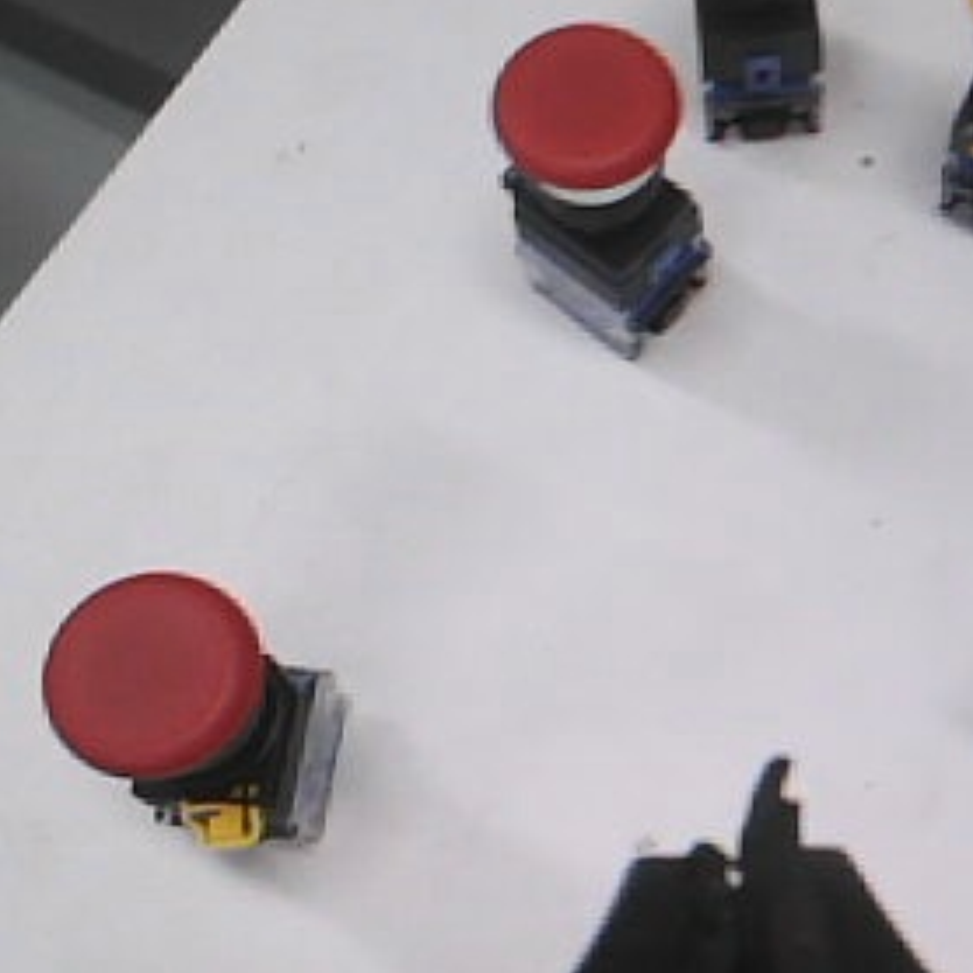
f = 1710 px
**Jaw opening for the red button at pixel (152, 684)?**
3.7 centimeters

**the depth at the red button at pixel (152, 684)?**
30.3 centimeters

